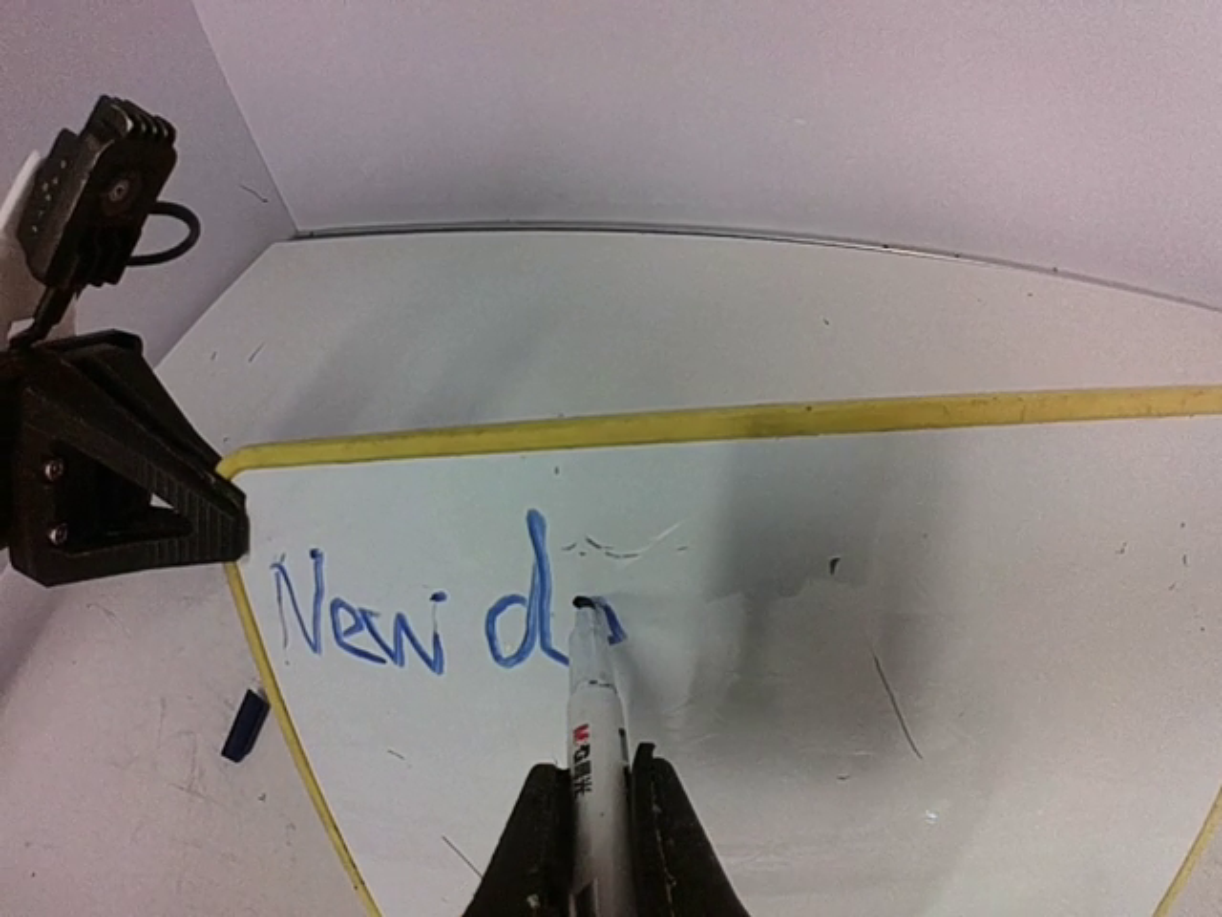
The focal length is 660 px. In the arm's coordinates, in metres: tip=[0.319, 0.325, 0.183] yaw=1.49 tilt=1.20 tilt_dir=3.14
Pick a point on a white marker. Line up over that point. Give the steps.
White marker: at (596, 711)
Where the gripper would land: (692, 889)
Gap right in the picture: about -0.003 m
Gap up in the picture: about 0.016 m
Picture right, in the arm's axes = (cos(yaw), sin(yaw)) = (cos(1.49), sin(1.49)) = (0.081, 0.997)
Picture up, in the arm's axes = (-sin(yaw), cos(yaw)) = (-0.997, 0.081)
Move = gap right * picture right + gap up * picture up = -0.003 * (0.081, 0.997) + 0.016 * (-0.997, 0.081) = (-0.016, -0.002) m
Target = tip + move = (0.319, 0.325) + (-0.016, -0.002) = (0.303, 0.323) m
Distance to move = sqrt((-0.016)^2 + (-0.002)^2) = 0.016 m
Lined up to begin with (within 0.02 m)? 0.016 < 0.02, so yes
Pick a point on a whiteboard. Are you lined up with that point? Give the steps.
Whiteboard: at (919, 658)
Where the gripper would land: (692, 889)
Gap right in the picture: about 0.063 m
Gap up in the picture: about 0.030 m
Picture right, in the arm's axes = (cos(yaw), sin(yaw)) = (cos(1.49), sin(1.49)) = (0.081, 0.997)
Picture up, in the arm's axes = (-sin(yaw), cos(yaw)) = (-0.997, 0.081)
Move = gap right * picture right + gap up * picture up = 0.063 * (0.081, 0.997) + 0.030 * (-0.997, 0.081) = (-0.025, 0.065) m
Target = tip + move = (0.319, 0.325) + (-0.025, 0.065) = (0.294, 0.390) m
Distance to move = sqrt((-0.025)^2 + 0.065^2) = 0.070 m
Lined up (within 0.02 m)? 0.070 >= 0.02, so no
